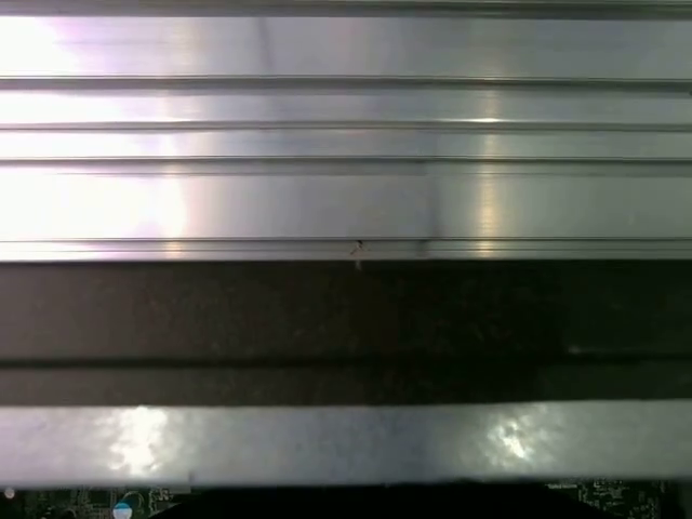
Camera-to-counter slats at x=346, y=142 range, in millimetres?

208 millimeters

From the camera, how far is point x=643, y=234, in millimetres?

210 millimeters

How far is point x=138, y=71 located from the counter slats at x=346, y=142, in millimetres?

106 millimeters

